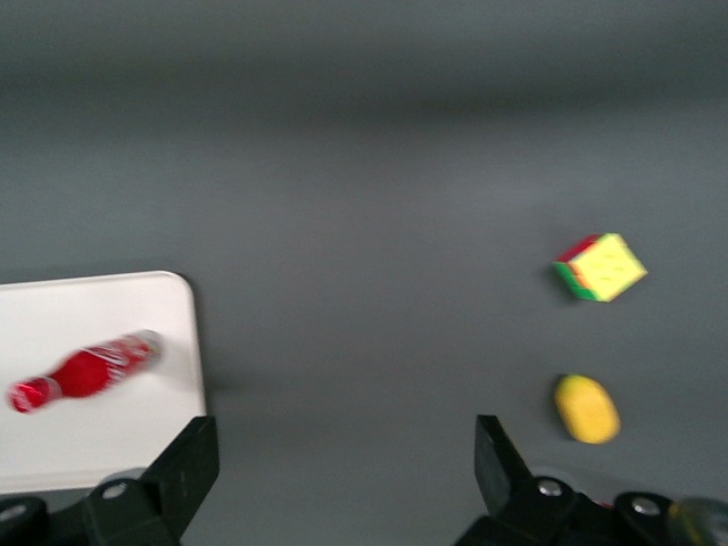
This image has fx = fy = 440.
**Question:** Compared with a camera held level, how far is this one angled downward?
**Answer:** 87°

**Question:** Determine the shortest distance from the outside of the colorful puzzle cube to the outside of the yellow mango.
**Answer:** 9 cm

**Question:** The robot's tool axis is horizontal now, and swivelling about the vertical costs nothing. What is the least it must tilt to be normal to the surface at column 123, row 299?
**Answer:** 89°

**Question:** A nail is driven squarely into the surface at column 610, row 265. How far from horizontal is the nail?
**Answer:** 88°

